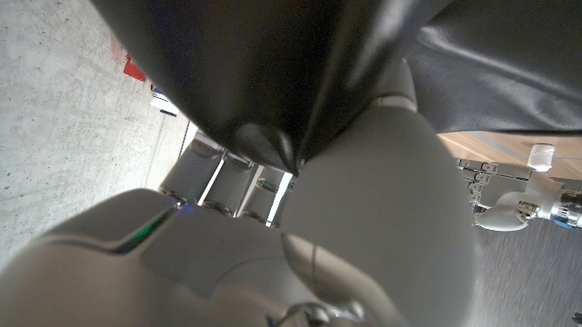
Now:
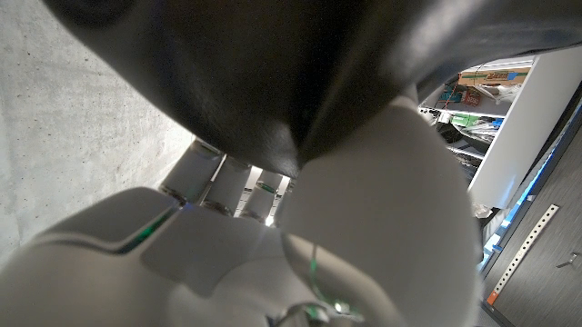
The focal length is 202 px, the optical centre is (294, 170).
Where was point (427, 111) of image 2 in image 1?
hidden
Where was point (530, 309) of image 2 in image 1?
out of view
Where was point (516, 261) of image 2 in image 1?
out of view
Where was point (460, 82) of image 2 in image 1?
hidden
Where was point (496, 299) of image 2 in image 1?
out of view
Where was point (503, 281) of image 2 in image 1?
out of view
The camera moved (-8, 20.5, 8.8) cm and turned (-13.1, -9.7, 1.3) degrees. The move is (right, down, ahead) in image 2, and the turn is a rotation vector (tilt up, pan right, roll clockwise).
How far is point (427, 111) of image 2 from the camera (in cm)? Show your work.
Same point in image 1: hidden, so can't triangulate
Estimated depth ~ 225.1 cm
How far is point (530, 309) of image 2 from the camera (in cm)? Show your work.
Same point in image 1: out of view, so can't triangulate
Estimated depth ~ 143.7 cm
